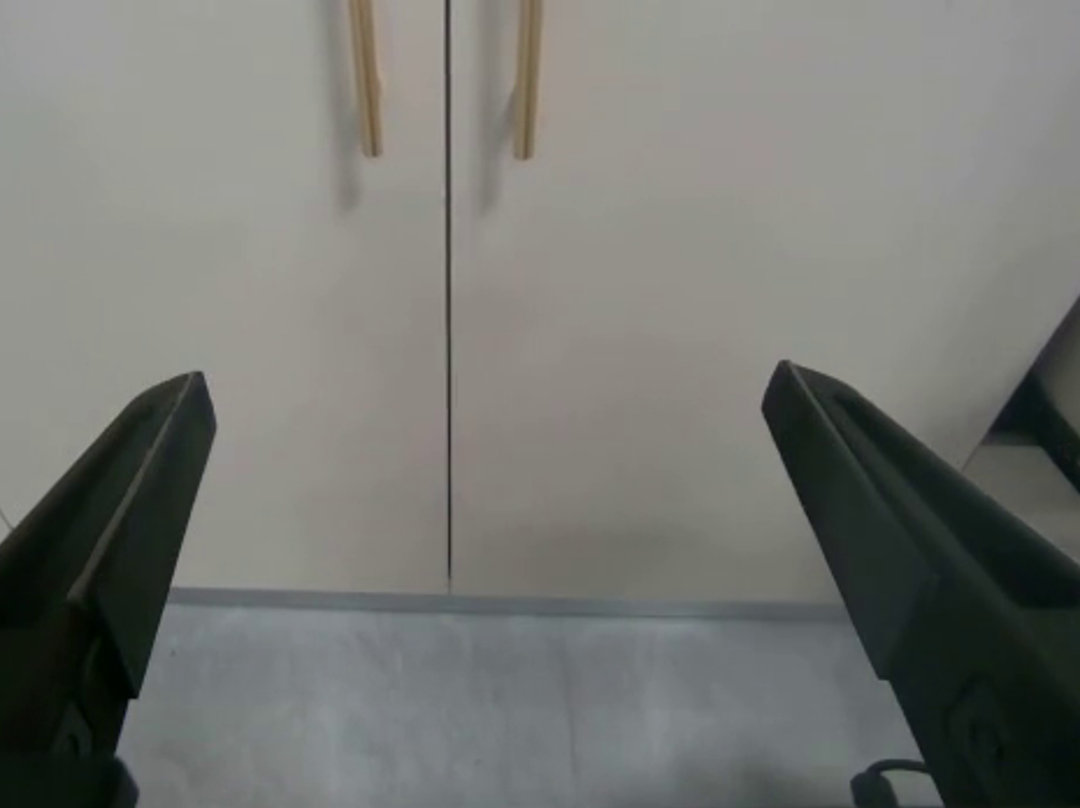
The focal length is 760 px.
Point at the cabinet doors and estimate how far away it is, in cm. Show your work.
Pixel: (672, 303)
Opposite edges: (454, 300), (1074, 300)
Span in the image = 1074 - 454 = 620 px
Actual span ≈ 38.8 cm
Depth = focal length * actual span / span in the image = 760 * 38.8 / 620 = 47.6 cm
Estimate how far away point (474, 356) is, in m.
0.500
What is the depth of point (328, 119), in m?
0.393
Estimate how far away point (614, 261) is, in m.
0.450
